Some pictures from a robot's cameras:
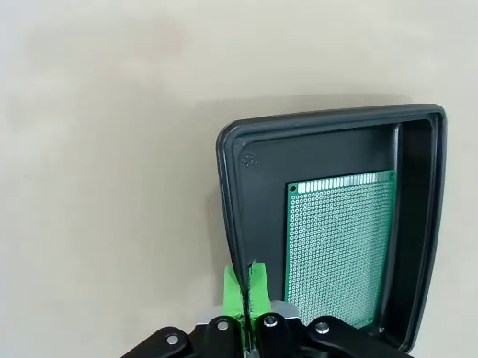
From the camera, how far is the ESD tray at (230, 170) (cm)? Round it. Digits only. 13
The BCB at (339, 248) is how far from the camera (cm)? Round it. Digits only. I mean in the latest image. 17
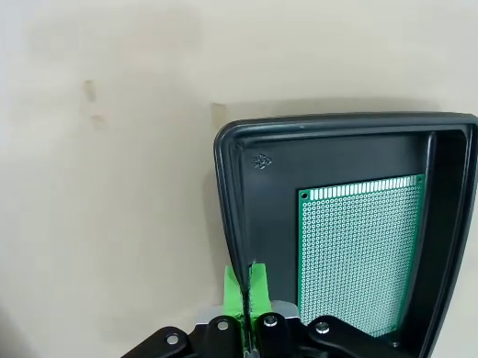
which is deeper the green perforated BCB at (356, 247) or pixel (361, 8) green perforated BCB at (356, 247)
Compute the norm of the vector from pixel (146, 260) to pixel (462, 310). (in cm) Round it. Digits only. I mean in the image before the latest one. 30
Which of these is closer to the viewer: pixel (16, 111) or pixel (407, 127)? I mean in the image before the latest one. pixel (16, 111)
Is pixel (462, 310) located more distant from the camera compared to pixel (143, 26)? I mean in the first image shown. yes
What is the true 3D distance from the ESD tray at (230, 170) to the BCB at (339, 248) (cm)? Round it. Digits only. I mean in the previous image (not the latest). 9
